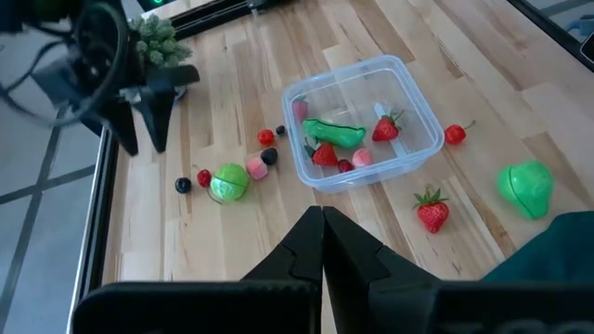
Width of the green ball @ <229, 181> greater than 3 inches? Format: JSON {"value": false}
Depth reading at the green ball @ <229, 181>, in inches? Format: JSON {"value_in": 16}
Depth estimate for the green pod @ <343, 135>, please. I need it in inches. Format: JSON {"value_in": 16}
